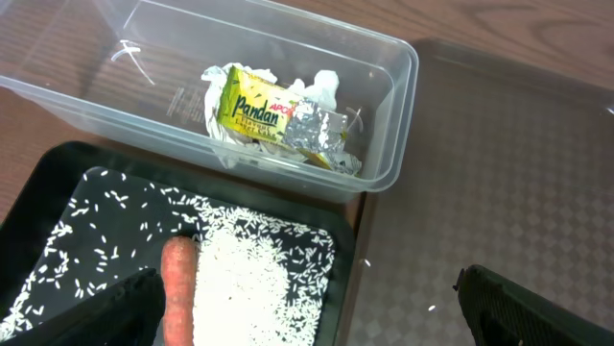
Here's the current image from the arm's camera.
The distance separating the black tray located at <57, 192> from the fingertips is twenty-eight centimetres.
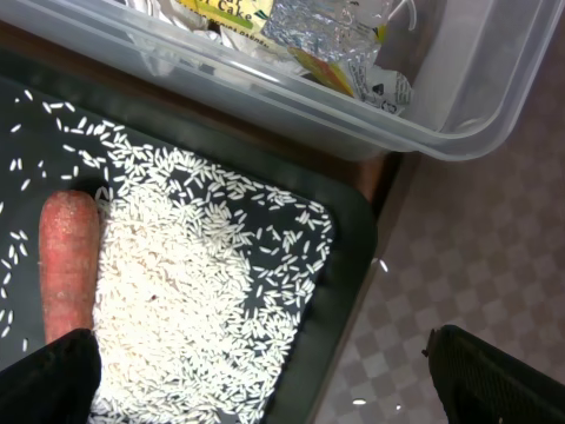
The distance separating the black tray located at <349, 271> from the fingertips is twelve centimetres.
